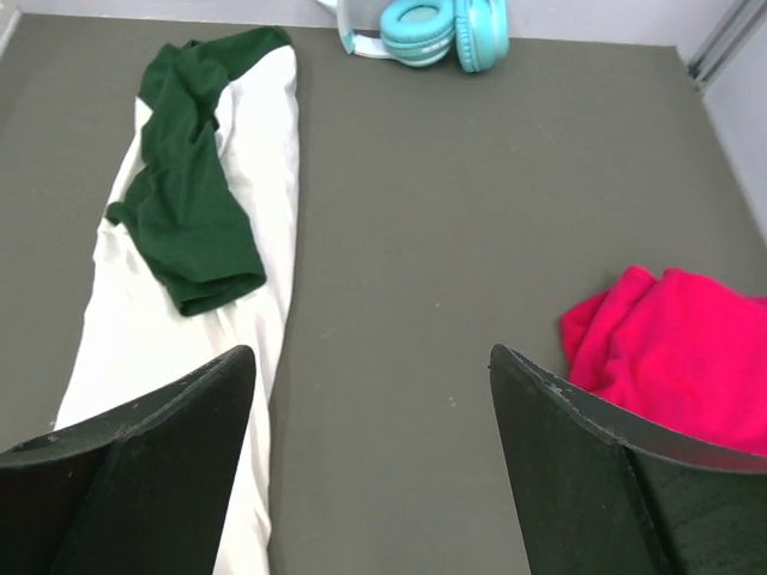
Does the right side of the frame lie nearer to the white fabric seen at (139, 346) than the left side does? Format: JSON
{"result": "no"}
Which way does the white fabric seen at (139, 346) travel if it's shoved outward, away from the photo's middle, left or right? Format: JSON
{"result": "left"}
